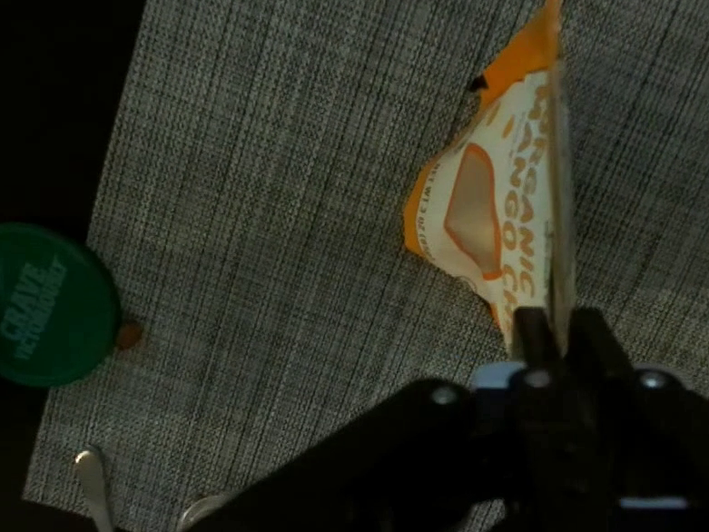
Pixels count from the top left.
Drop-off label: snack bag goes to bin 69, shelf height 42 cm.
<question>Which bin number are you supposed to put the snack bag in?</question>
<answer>The snack bag should go in bin 69.</answer>
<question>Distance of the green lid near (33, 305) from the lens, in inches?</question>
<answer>roughly 14.5 inches</answer>
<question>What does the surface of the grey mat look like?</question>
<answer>It has a woven texture with crisscrossing light and dark threads.</answer>
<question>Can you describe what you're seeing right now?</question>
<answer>My dark gripper is at an orange and white organic mango snack bag over a grey woven placemat, with a round green lid, a small brown piece beside it and metal utensil-like items toward the left and bottom.</answer>
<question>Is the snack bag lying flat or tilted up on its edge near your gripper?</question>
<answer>It is tilted up on its edge at the gripper.</answer>
